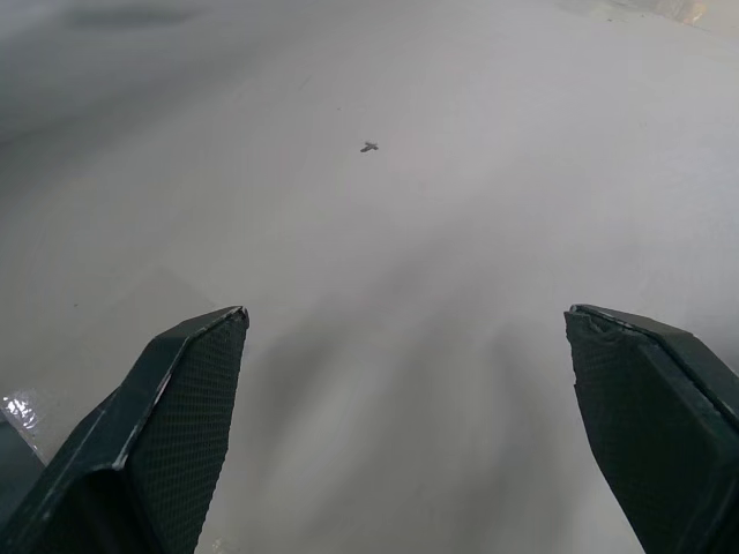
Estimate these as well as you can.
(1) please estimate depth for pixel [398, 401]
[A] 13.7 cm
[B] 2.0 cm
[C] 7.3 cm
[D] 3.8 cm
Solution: A
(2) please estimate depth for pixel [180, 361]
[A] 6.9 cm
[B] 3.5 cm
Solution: A
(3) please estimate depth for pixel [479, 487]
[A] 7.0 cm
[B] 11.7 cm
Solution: B
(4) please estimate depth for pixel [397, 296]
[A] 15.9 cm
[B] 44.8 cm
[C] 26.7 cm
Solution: A
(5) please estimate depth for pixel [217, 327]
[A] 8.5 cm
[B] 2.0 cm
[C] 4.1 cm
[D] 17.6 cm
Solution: A
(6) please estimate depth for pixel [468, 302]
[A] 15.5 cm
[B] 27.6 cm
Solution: A
